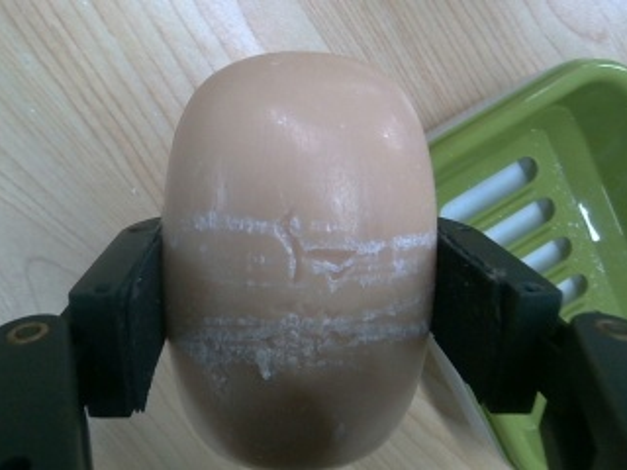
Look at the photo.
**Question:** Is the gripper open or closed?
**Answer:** Partly open, closed around an object

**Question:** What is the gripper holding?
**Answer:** A tan bar of soap

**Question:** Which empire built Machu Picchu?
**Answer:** The Inca Empire built Machu Picchu in the 15th century.

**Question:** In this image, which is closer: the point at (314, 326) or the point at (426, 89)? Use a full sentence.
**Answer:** Of the point at (314, 326) and the point at (426, 89), nearest the camera position is the point at (314, 326).

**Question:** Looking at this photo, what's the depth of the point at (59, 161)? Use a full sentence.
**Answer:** The point at (59, 161) lies at roughly 13.8 cm from the camera.

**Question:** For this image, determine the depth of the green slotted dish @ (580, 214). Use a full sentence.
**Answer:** Along the camera's viewing axis, the green slotted dish @ (580, 214) is 17.4 cm out.

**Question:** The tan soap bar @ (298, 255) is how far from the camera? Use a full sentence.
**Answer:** Relative to the camera, the tan soap bar @ (298, 255) sits at a depth of 7.4 cm.

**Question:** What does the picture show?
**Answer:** A gripper with black jaws holds a worn tan soap bar above a light wooden surface, with a green slotted dish to the right.

